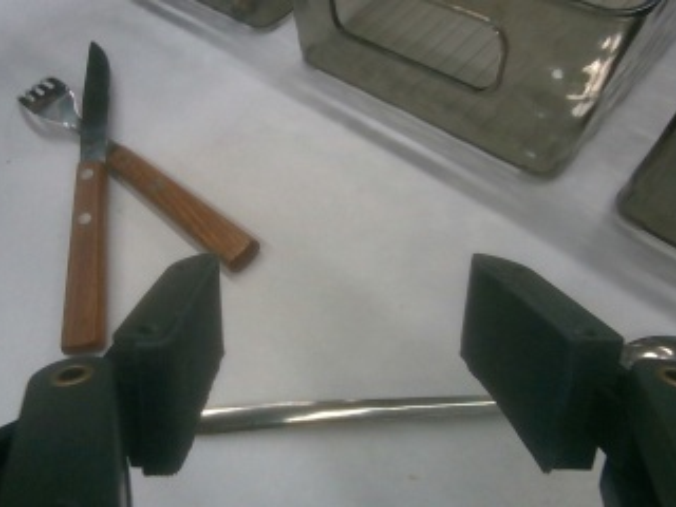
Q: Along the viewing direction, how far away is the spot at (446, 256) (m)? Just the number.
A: 0.188
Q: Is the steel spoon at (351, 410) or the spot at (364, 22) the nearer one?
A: steel spoon at (351, 410)
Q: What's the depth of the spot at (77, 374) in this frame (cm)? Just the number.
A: 6.4
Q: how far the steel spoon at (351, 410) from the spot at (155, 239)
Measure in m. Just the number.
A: 0.116
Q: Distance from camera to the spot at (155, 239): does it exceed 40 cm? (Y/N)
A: N
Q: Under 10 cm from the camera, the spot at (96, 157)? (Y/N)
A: N
